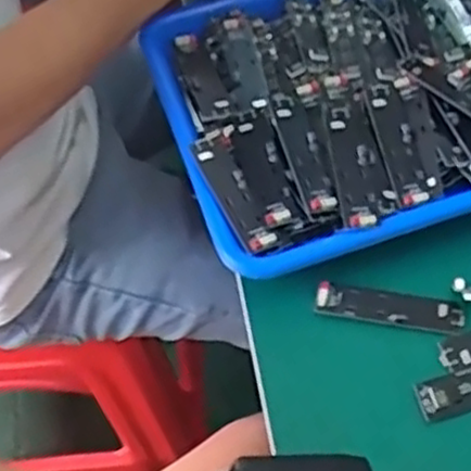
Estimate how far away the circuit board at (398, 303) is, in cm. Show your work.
Opposite edges: (315, 296), (465, 321)
True span ≈ 9.5 cm
Span in pixels = √((465 − 315)² + (321 − 296)²) = 152 px
Focal length ≈ 790 px
Depth = focal length × true span ÷ span in pixels = 790 × 9.5 ÷ 152 = 49.4 cm
